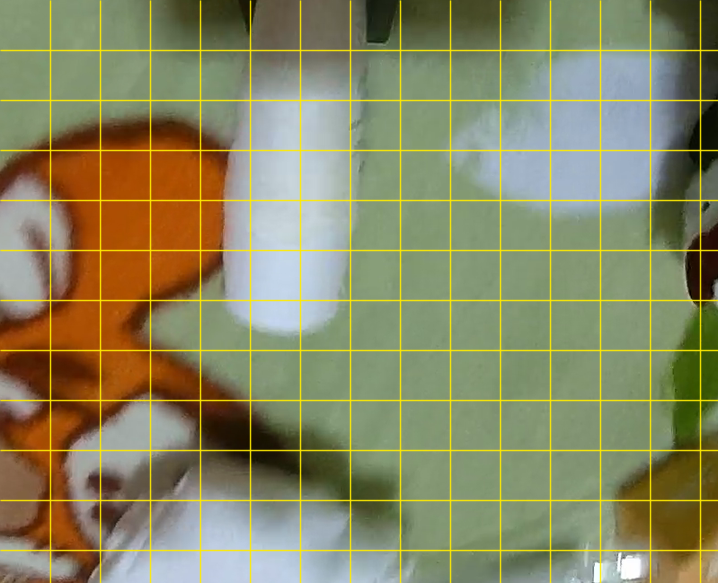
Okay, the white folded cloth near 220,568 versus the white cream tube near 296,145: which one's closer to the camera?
white cream tube

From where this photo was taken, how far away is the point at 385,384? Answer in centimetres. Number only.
15.6

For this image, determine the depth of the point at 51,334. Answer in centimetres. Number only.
14.0

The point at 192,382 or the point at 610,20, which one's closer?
point at 610,20

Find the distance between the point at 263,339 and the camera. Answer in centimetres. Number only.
14.5

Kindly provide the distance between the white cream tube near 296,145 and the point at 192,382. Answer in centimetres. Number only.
8.2

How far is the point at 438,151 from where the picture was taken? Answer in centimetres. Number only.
12.7

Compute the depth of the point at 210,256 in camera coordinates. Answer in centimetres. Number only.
13.3

